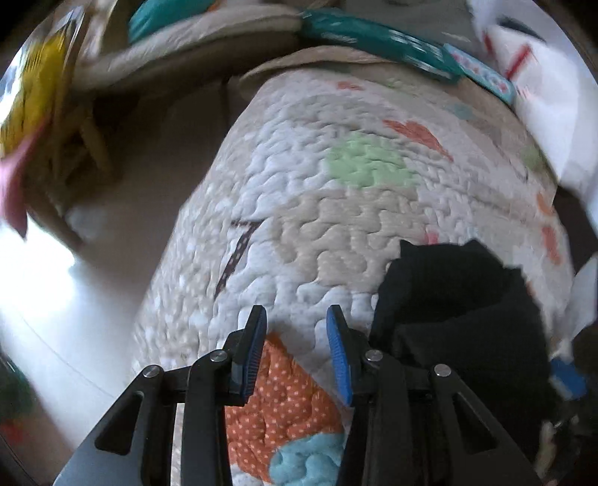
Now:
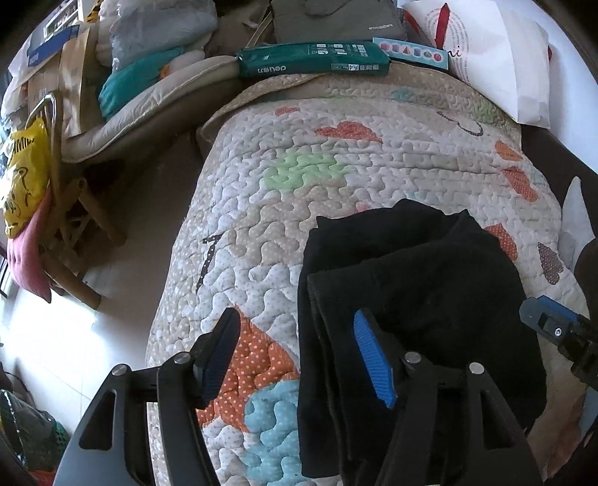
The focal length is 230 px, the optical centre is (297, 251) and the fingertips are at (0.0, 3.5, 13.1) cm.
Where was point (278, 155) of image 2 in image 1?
[340, 135]
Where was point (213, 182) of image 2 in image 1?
[253, 145]
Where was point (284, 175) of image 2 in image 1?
[350, 164]
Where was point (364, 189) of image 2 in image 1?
[433, 210]
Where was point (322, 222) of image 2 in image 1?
[406, 248]
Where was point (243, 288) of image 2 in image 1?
[288, 311]
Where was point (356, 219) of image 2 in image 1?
[443, 258]
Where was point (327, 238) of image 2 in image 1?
[419, 277]
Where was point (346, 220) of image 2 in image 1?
[432, 255]
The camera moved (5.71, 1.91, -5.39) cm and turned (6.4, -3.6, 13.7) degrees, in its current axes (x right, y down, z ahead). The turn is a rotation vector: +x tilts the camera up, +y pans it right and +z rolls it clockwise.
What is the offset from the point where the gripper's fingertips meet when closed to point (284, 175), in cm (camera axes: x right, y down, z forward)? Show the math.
In image 1: (350, 164)
Lens distortion: small
With the camera's turn undone = (350, 164) rotated by (-6.4, 3.6, -13.7) degrees = (344, 180)
Disparity in x = 344 - 284 = 60 px
Pixels from centre = 344 - 297 = 47 px
Depth = (focal length × move right - pixels from centre × move ahead) / disparity = (230 × 5.71 - 47 × (-5.39)) / 60 = (1313.3 - (-253.33)) / 60 = 1566.63 / 60 = 26.1 cm
Right of the camera ≈ -1.6 cm
Down from the camera ≈ -8.8 cm
Offset = (right, down, depth) - fingertips = (-1.6, -8.8, 26.1) - (0.0, 3.5, 13.1) = (-1.6, -12.3, 13.0) cm
Is that point where the fingertips would close? no
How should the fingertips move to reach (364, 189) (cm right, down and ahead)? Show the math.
In image 1: (433, 210)
Lens distortion: too large to triangulate
Estimated depth ≈ 23.9 cm
Right of the camera ≈ 7.3 cm
Down from the camera ≈ -6.7 cm
Offset = (right, down, depth) - fingertips = (7.3, -6.7, 23.9) - (0.0, 3.5, 13.1) = (7.3, -10.2, 10.8) cm
Is that point where the fingertips would close? no
